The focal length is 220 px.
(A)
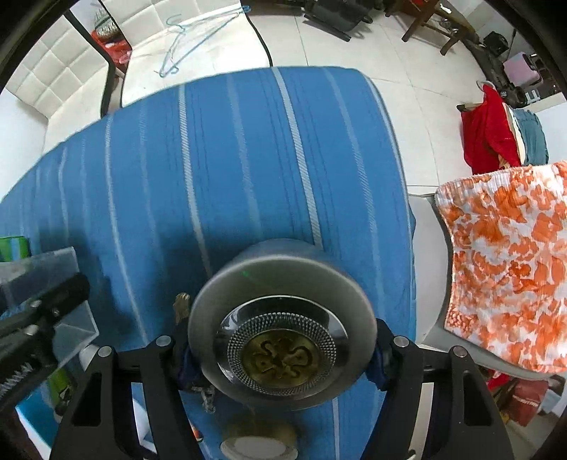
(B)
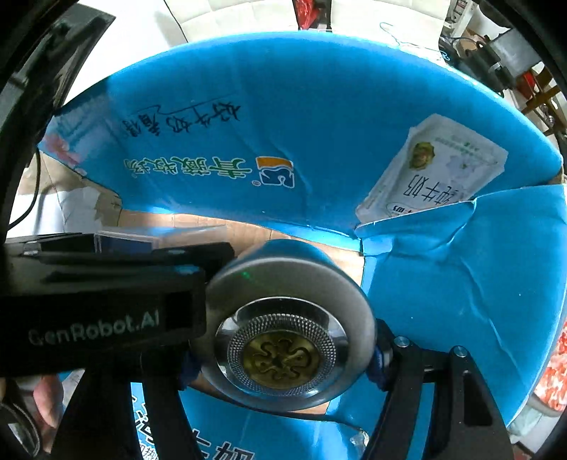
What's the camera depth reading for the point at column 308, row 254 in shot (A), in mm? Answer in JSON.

{"result_mm": 76}

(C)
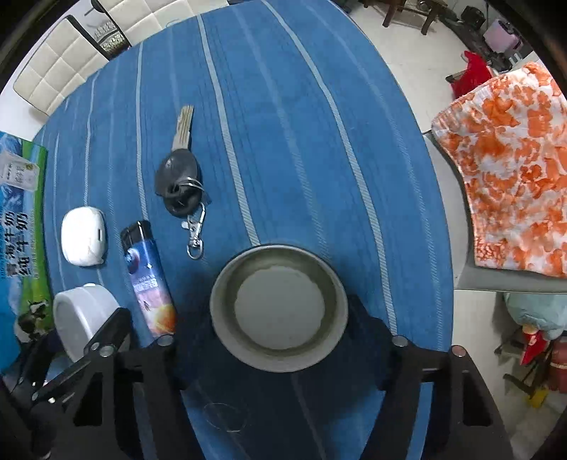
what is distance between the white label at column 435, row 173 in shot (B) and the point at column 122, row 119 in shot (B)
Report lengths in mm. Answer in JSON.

{"result_mm": 129}

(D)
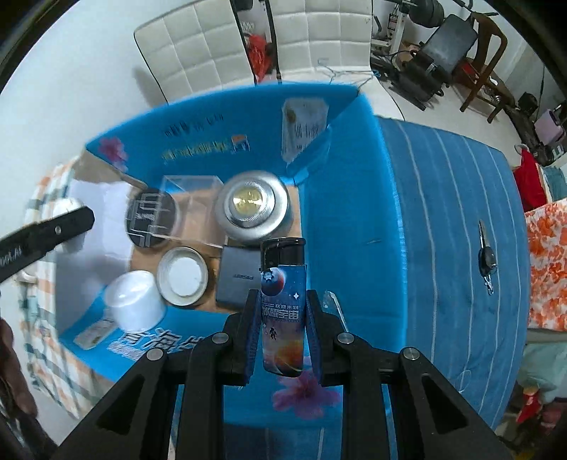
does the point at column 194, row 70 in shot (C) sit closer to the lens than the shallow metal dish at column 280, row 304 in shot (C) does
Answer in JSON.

{"result": false}

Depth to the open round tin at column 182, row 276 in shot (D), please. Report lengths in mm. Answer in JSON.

{"result_mm": 218}

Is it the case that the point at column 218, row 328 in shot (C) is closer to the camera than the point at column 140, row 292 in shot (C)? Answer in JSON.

{"result": true}

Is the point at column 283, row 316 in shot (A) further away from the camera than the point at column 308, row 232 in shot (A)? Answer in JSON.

{"result": false}

